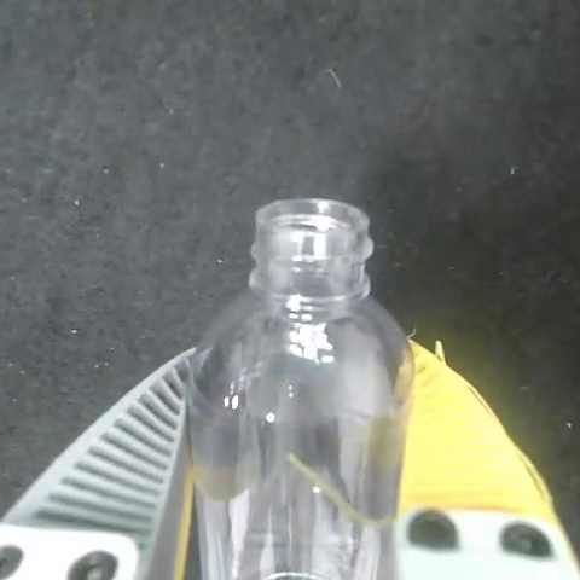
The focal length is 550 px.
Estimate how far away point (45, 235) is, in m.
0.14
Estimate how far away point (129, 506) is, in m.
0.09
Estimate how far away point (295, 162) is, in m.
0.13
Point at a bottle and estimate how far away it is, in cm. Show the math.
Position in the image: (302, 369)
Edges: (189, 389), (410, 389)
Span in pixels = 410 - 189 = 221 px
Real span: about 4.3 cm
Depth = focal length * real span / span in pixels = 550 * 4.3 / 221 = 10.7 cm
